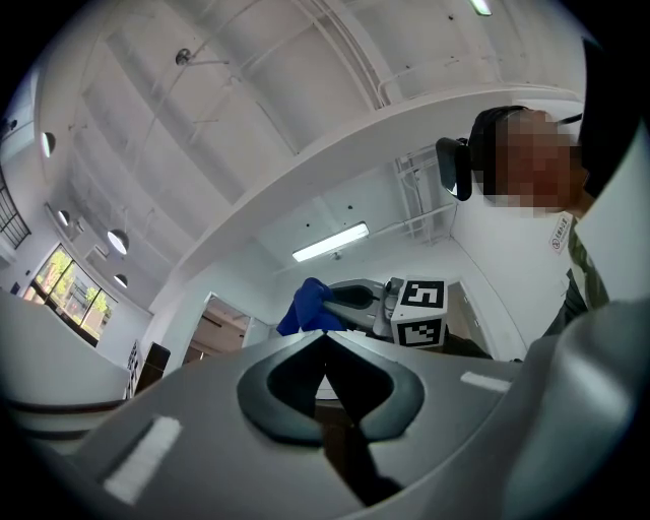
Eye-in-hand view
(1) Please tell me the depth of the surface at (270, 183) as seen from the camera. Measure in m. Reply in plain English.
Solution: It's roughly 0.82 metres from the lens.
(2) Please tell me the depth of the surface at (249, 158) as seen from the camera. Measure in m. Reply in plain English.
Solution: It's roughly 1.92 metres from the lens.
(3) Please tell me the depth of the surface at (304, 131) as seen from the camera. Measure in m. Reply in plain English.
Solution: It's roughly 1.71 metres from the lens.
